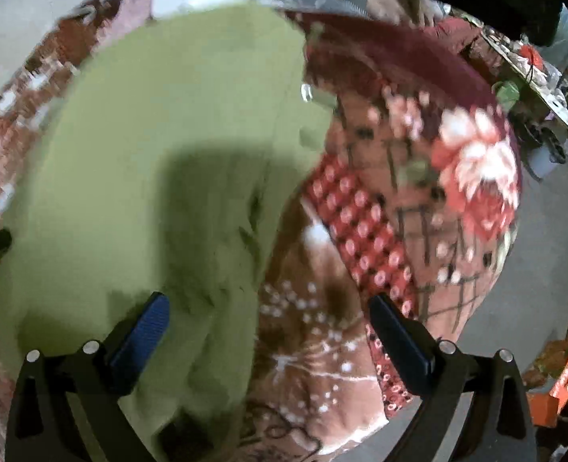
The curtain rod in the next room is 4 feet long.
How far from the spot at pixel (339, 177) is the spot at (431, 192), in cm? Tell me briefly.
Best guess: 7.3cm.
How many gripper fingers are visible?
Two
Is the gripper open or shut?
Open
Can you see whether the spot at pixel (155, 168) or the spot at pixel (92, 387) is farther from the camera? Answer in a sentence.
The spot at pixel (155, 168) is further.
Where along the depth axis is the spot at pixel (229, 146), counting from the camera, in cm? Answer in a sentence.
It's about 14.5cm away.
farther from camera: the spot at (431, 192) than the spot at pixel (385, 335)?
yes
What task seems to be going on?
The gripper seems to be handling or folding a green cloth on a bed.
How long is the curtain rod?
4 feet
